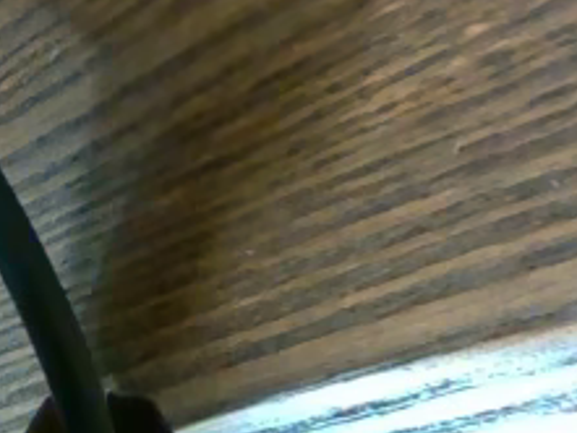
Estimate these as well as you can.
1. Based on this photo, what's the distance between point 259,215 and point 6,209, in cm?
roughly 2.3 centimetres
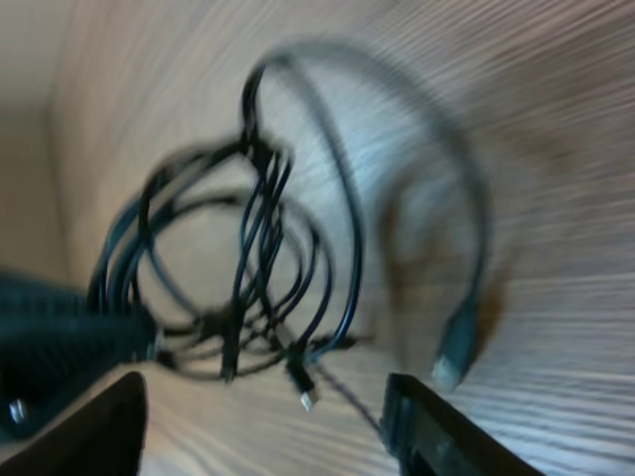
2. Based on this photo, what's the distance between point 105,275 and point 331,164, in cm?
roughly 13.9 centimetres
